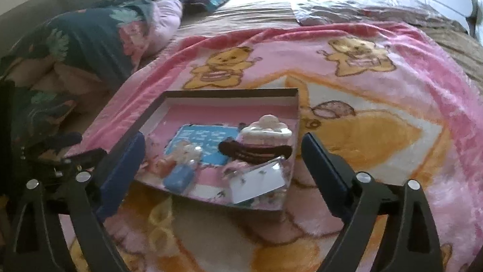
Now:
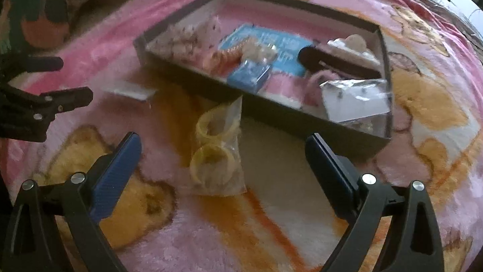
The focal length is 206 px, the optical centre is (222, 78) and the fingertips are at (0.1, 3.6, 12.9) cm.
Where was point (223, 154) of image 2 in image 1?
[165, 233]
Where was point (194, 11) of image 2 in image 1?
[145, 123]
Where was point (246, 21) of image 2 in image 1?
[185, 121]
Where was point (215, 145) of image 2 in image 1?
[160, 228]
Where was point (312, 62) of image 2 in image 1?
[230, 152]
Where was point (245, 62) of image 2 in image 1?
[176, 167]
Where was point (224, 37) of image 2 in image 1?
[167, 142]
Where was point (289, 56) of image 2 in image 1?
[216, 148]
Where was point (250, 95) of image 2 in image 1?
[175, 195]
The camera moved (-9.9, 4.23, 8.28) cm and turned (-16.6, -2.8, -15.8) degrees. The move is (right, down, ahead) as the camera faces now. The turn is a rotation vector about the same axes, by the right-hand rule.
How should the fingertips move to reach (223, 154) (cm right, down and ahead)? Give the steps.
In image 1: (165, 233)
Lens distortion: too large to triangulate
Depth by eye ≈ 14.8 cm
Right of the camera ≈ 0.0 cm
Down from the camera ≈ 5.8 cm
Offset = (right, down, depth) − fingertips = (0.0, 5.8, 14.8) − (0.1, 3.6, 12.9) = (-0.1, 2.2, 1.9) cm
Between the fingers? no
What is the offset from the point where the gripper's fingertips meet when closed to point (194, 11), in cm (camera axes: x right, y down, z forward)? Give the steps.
In image 1: (145, 123)
Lens distortion: too large to triangulate
Depth by eye ≈ 33.2 cm
Right of the camera ≈ -4.8 cm
Down from the camera ≈ -11.2 cm
Offset = (right, down, depth) − fingertips = (-4.8, -11.2, 33.2) − (0.1, 3.6, 12.9) = (-4.9, -14.8, 20.3) cm
Between the fingers? no
